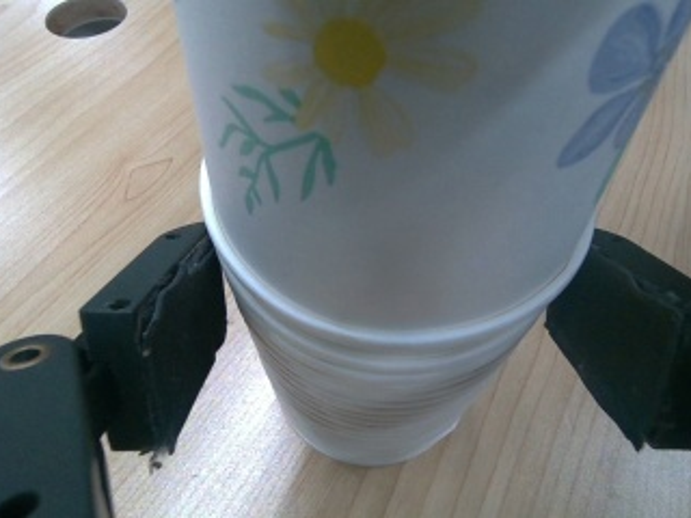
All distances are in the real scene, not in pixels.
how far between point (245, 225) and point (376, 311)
roughly 2.3cm
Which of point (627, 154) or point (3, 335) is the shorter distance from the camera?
point (3, 335)
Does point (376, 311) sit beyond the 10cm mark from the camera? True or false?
false
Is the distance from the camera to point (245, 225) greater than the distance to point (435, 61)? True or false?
true
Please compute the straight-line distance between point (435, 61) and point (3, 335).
roughly 20.6cm
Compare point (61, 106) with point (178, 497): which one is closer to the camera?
point (178, 497)
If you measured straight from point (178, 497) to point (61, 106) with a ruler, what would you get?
roughly 21.5cm
